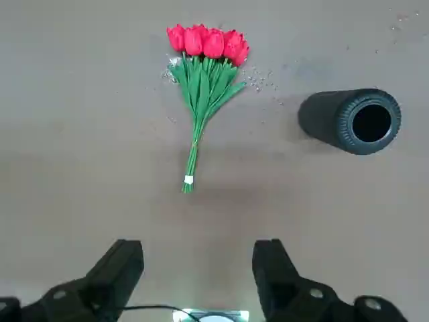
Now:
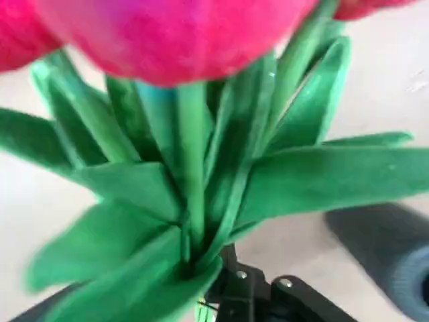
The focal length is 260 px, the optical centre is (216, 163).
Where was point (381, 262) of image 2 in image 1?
[336, 105]
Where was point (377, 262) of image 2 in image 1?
[333, 107]
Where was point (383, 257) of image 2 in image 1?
[339, 102]
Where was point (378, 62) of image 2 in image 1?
out of view
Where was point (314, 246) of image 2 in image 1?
[284, 134]
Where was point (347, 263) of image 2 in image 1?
[304, 154]
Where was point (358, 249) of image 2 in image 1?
[322, 111]
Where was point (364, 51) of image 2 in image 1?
out of view
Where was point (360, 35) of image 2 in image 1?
out of view
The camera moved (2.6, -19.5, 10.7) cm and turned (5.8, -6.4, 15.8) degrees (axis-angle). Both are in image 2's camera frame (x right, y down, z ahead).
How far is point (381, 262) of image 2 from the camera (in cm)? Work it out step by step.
In image 1: (336, 105)
Lens distortion: small
Without the rotation = (336, 105) rotated by (-5.8, 6.4, -15.8) degrees = (352, 94)
Parallax in y = 94 - 262 = -168 px
Pixels from centre = 94 - 163 = -69 px
Depth = (focal length × move down - pixels from centre × move ahead) / parallax = (260 × (-19.5) - (-69) × 10.7) / (-168) = (-5070 - (-738.3)) / (-168) = -4331.7 / (-168) = 25.8 cm
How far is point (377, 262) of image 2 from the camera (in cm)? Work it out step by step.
In image 1: (333, 107)
Lens distortion: small
Without the rotation = (333, 107) rotated by (-5.8, 6.4, -15.8) degrees = (349, 97)
Parallax in y = 97 - 262 = -165 px
Pixels from centre = 97 - 163 = -66 px
Depth = (focal length × move down - pixels from centre × move ahead) / parallax = (260 × (-19.5) - (-66) × 10.7) / (-165) = (-5070 - (-706.2)) / (-165) = -4363.8 / (-165) = 26.4 cm
